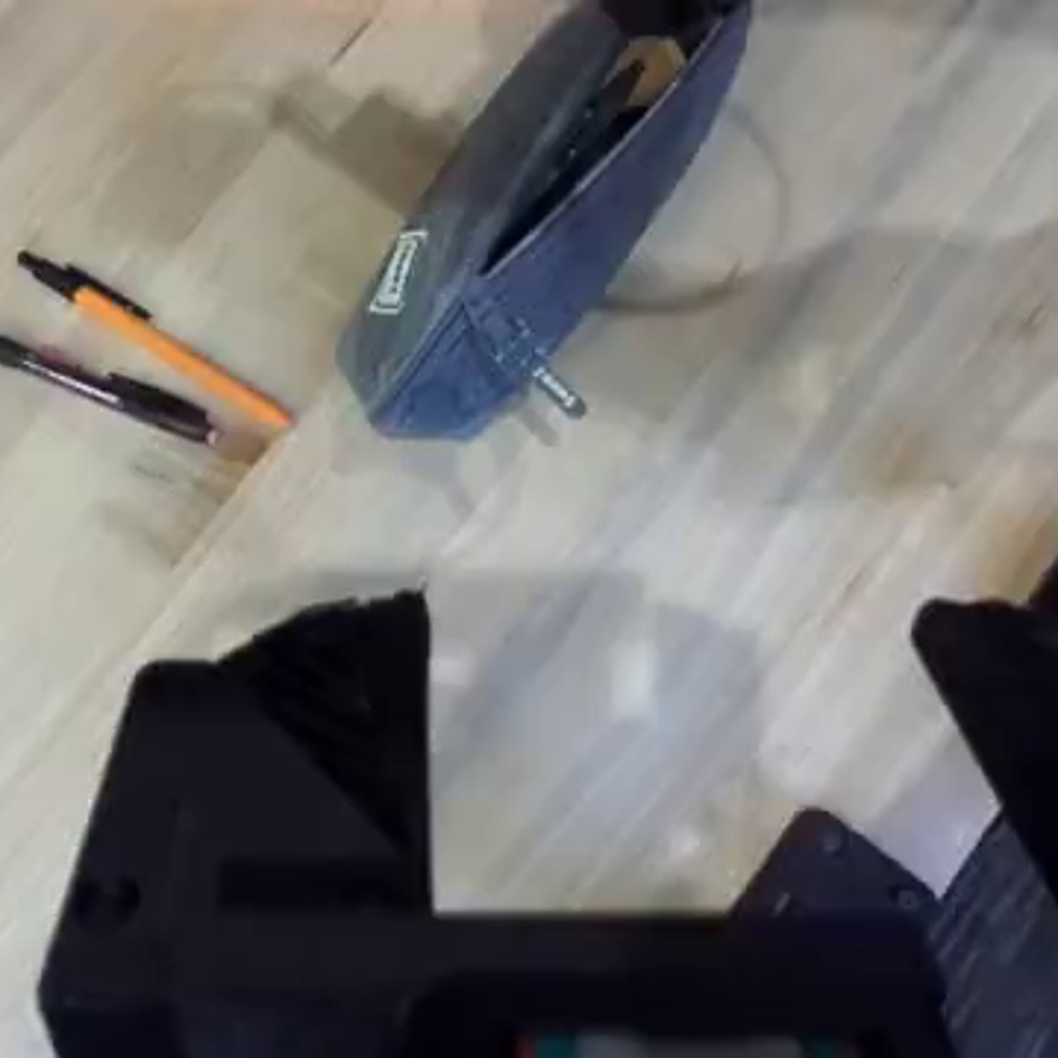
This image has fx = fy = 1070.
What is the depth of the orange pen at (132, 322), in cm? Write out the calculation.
True size ≈ 14.6 cm
Endpoints: (19, 253), (292, 420)
Apparent size = √((292 - 19)² + (420 - 253)²) = 320 px
Distance from the camera = focal length · true size / apparent size = 1070 · 14.6 / 320 = 48.8 cm
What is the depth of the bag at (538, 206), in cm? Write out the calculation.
True size ≈ 8.3 cm
Endpoints: (444, 164), (629, 247)
Apparent size = √((629 - 444)² + (247 - 164)²) = 203 px
Distance from the camera = focal length · true size / apparent size = 1070 · 8.3 / 203 = 43.7 cm
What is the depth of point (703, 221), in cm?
50.2
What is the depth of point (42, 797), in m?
0.467
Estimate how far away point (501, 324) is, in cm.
41.2
